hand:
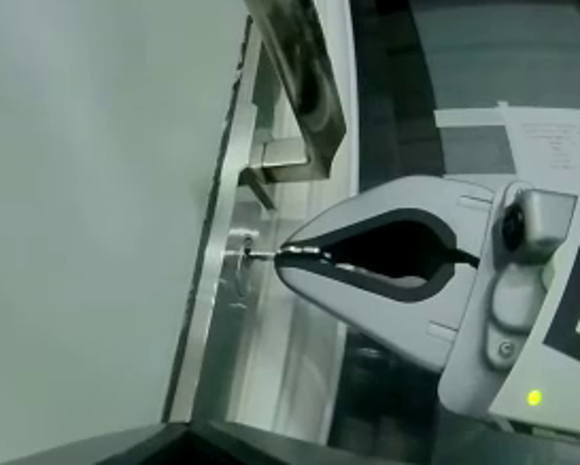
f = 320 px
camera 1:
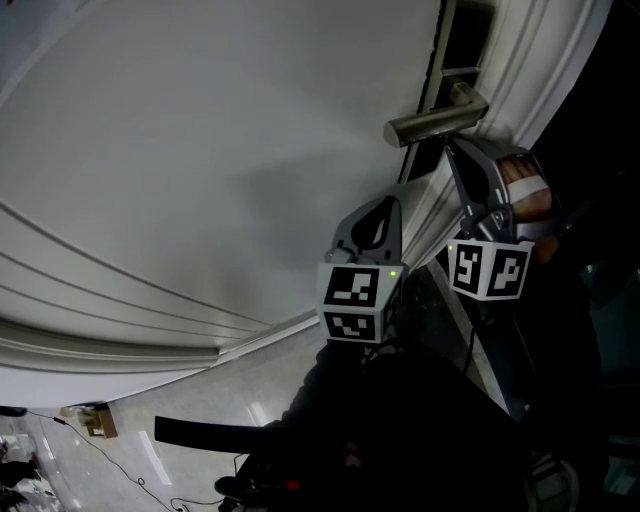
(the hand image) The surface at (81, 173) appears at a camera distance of 9.8 centimeters.
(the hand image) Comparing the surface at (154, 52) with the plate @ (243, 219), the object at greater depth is the plate @ (243, 219).
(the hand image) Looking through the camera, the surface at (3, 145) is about 6.8 centimeters away.
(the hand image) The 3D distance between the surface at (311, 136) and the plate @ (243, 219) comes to 6.3 centimeters.
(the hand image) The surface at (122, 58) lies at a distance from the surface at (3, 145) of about 7.1 centimeters.
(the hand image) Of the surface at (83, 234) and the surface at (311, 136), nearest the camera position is the surface at (83, 234).
